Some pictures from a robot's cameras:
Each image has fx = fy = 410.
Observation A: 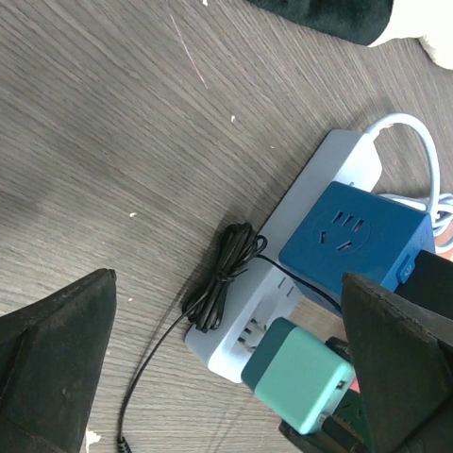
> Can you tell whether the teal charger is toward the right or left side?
right
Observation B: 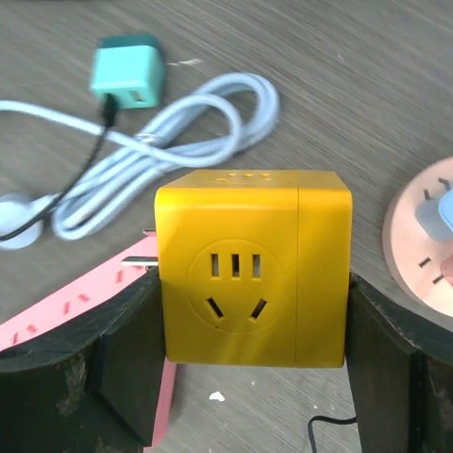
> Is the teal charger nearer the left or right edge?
left
